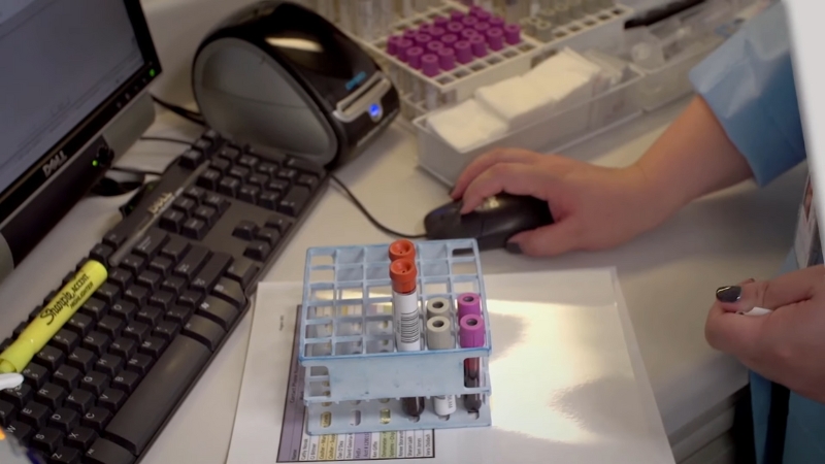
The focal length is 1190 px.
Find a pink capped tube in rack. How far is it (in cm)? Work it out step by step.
Location: (471, 364)
Endpoints: (471, 315), (473, 411)
Apparent size = √((473 - 471)² + (411 - 315)²) = 96 px
True size ≈ 6.6 cm
Distance = focal length × true size / apparent size = 1190 × 6.6 / 96 = 81.8 cm
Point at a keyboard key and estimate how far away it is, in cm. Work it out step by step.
Location: (158, 394)
Endpoints: (121, 444), (212, 323)
Apparent size = √((212 - 121)² + (444 - 323)²) = 151 px
True size ≈ 11.0 cm
Distance = focal length × true size / apparent size = 1190 × 11.0 / 151 = 86.7 cm
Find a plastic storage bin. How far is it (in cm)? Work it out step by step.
Location: (534, 132)
Endpoints: (419, 163), (637, 101)
Apparent size = √((637 - 419)² + (163 - 101)²) = 227 px
True size ≈ 20.8 cm
Distance = focal length × true size / apparent size = 1190 × 20.8 / 227 = 109.0 cm
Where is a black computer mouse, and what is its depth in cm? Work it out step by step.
Location: (488, 220)
Endpoints: (424, 228), (550, 212)
Apparent size = √((550 - 424)² + (228 - 212)²) = 127 px
True size ≈ 10.5 cm
Distance = focal length × true size / apparent size = 1190 × 10.5 / 127 = 98.4 cm
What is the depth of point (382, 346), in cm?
84.4
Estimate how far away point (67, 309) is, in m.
0.896
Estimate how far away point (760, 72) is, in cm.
96.8
